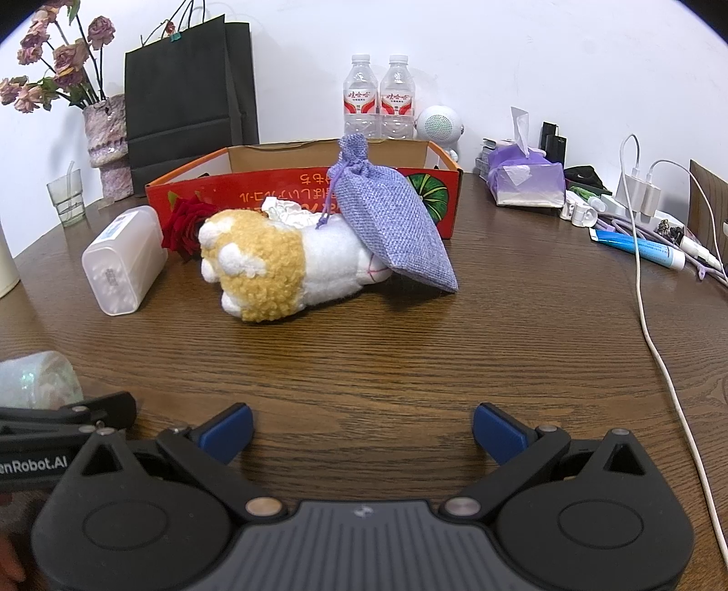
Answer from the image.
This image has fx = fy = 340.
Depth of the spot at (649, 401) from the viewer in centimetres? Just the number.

15.4

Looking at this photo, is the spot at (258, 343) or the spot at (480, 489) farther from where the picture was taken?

spot at (258, 343)

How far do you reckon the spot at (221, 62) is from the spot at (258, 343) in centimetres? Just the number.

51.1

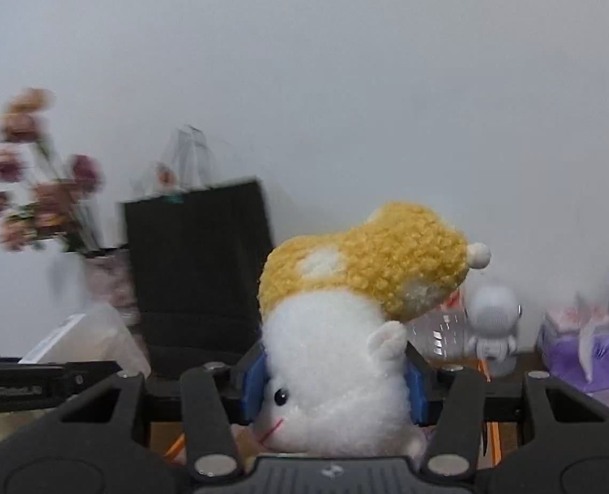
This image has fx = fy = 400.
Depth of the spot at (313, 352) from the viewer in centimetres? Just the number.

11.3

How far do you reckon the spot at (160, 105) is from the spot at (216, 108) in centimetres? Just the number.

13.0

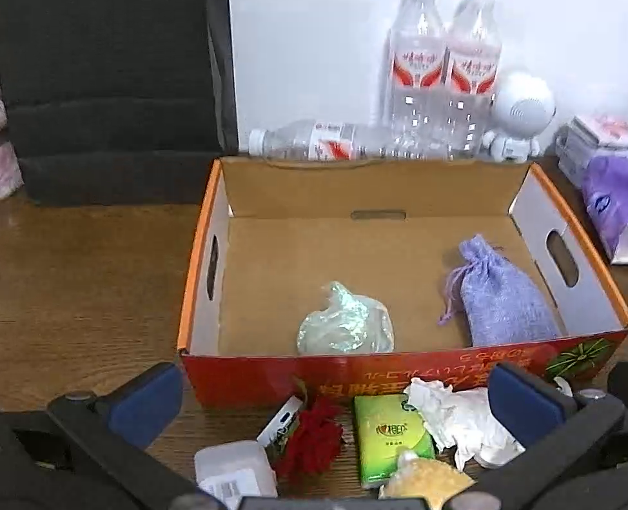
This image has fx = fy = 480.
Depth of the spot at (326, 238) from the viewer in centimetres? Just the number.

47.1

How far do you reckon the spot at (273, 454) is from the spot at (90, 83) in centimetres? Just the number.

38.2

